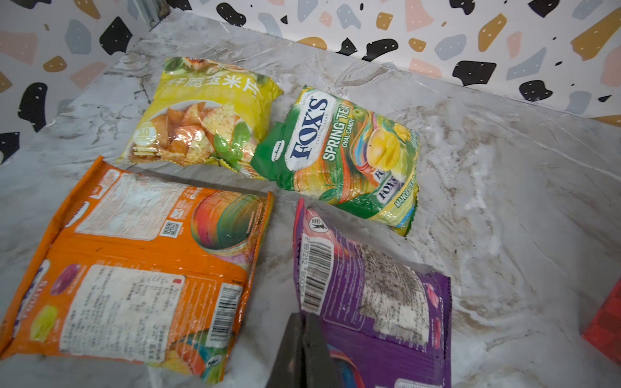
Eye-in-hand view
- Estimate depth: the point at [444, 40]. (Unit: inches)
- 12.1 inches
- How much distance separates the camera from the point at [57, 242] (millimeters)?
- 147 millimeters
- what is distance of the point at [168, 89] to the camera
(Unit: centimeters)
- 20.3 centimeters
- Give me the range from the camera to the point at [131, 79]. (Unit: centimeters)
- 26.8 centimeters
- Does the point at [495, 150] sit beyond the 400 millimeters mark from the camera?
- no
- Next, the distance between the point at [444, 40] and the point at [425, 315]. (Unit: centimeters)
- 34.7 centimeters
